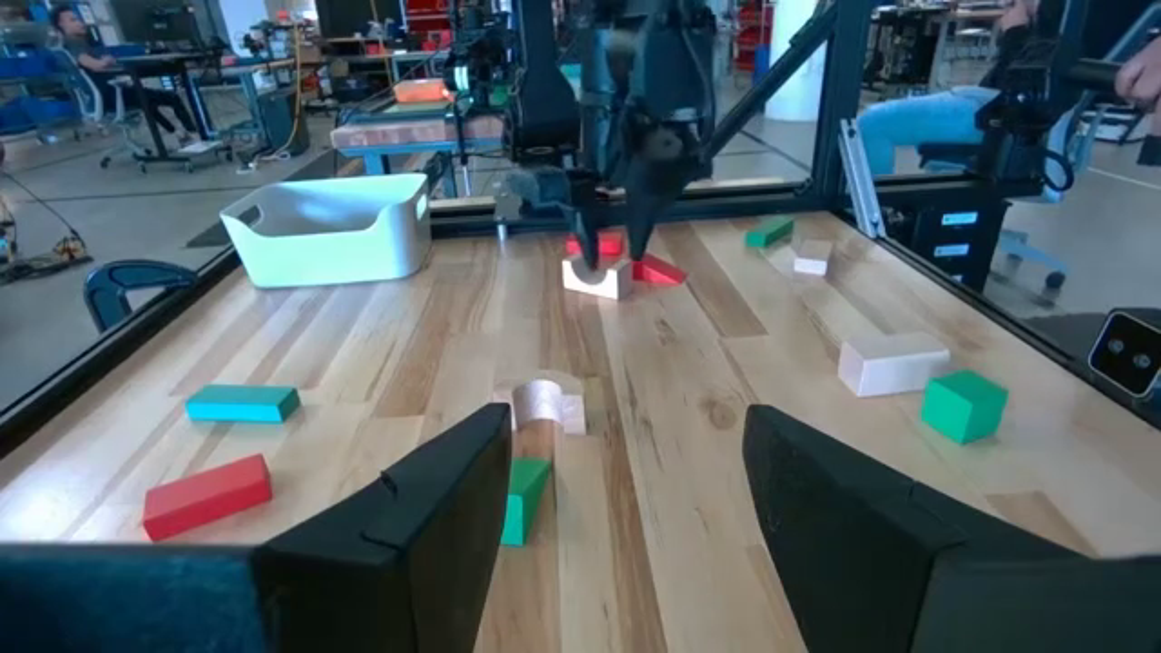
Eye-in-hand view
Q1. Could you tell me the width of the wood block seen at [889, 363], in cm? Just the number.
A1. 3.9

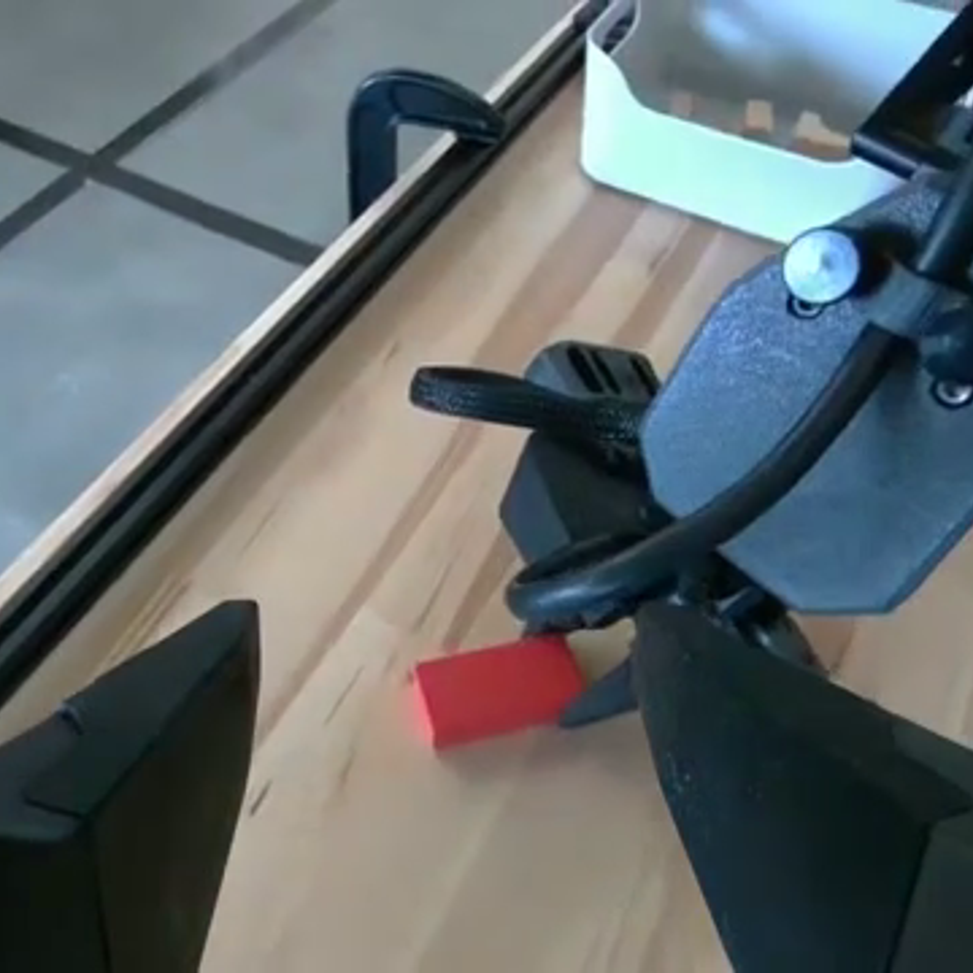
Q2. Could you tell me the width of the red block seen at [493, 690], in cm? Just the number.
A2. 3.2

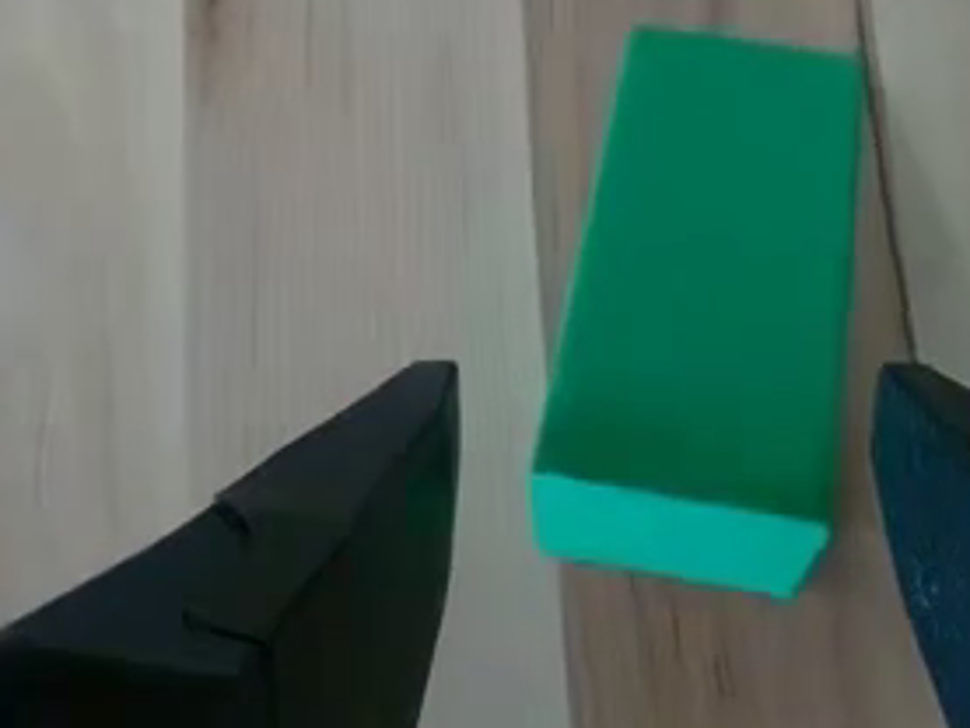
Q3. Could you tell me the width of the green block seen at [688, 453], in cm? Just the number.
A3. 2.9

